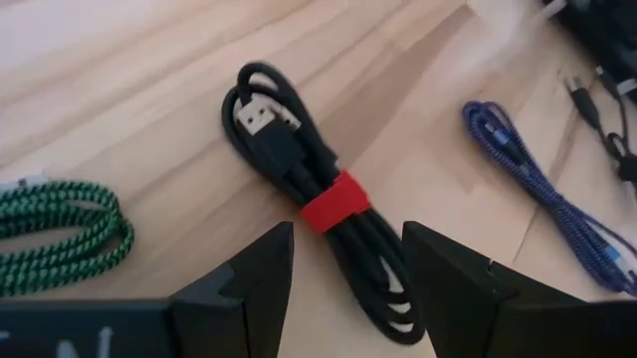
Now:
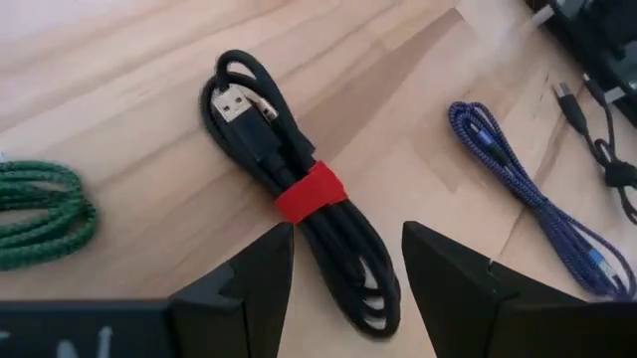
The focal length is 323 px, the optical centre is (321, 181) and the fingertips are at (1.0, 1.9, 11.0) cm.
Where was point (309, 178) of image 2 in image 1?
[334, 189]
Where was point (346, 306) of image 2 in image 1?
[372, 311]
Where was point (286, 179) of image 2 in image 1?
[311, 190]
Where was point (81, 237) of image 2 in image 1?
[120, 253]
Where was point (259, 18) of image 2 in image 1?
[276, 24]
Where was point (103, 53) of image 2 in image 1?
[125, 67]
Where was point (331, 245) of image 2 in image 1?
[358, 254]
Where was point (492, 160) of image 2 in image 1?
[507, 159]
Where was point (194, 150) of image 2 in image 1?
[219, 161]
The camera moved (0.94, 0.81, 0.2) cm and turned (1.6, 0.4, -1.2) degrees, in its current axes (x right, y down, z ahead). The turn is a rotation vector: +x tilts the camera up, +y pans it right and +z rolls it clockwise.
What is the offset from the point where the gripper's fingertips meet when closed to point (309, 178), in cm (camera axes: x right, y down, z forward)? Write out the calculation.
Match in image 1: (334, 189)
Lens distortion: small
Corrected for the turn = (334, 189) rotated by (-1.6, -0.4, 1.2) degrees = (331, 198)
Shift in x = 331 - 309 = 22 px
Pixels from centre = 331 - 321 = 10 px
Depth = (focal length * move right - pixels from centre * move ahead) / shift = (323 * 0.94 - 10 * 0.2) / 22 = (303.62 - 2) / 22 = 301.62 / 22 = 13.7 cm
Right of the camera = (x - centre x) * depth / focal length = (309 - 321) * 13.7 / 323 = -0.5 cm
Down from the camera = (y - centre y) * depth / focal length = (178 - 181) * 13.7 / 323 = -0.1 cm
Offset = (right, down, depth) - fingertips = (-0.5, -0.1, 13.7) - (1.0, 1.9, 11.0) = (-1.5, -2.0, 2.7) cm
Between the fingers? no
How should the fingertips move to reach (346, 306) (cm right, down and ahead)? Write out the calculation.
Match in image 1: (372, 311)
Lens distortion: small
Corrected for the turn = (372, 311) rotated by (-1.6, -0.4, 1.2) degrees = (367, 322)
Shift in x = 367 - 346 = 21 px
Pixels from centre = 367 - 321 = 46 px
Depth = (focal length * move right - pixels from centre * move ahead) / shift = (323 * 0.94 - 46 * 0.2) / 21 = (303.62 - 9.2) / 21 = 294.42 / 21 = 14.0 cm
Right of the camera = (x - centre x) * depth / focal length = (346 - 321) * 14.0 / 323 = 1.1 cm
Down from the camera = (y - centre y) * depth / focal length = (306 - 181) * 14.0 / 323 = 5.4 cm
Offset = (right, down, depth) - fingertips = (1.1, 5.4, 14.0) - (1.0, 1.9, 11.0) = (0.1, 3.5, 3.0) cm
Between the fingers? no
